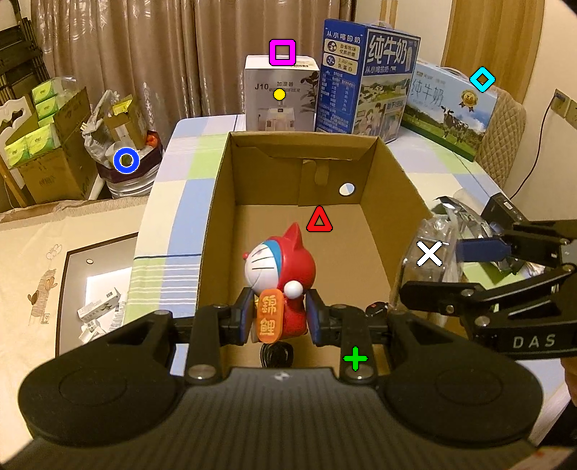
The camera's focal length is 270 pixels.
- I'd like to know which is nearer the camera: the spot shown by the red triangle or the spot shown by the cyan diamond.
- The spot shown by the red triangle
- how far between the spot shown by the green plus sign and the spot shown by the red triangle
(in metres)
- 0.352 m
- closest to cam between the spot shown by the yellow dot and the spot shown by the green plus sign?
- The spot shown by the green plus sign
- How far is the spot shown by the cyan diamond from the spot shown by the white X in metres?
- 0.919 m
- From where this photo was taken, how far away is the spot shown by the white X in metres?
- 0.147 m
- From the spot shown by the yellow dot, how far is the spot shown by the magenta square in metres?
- 1.077 m
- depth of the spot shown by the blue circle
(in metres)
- 0.900 m
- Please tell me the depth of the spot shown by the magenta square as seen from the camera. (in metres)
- 1.251 m
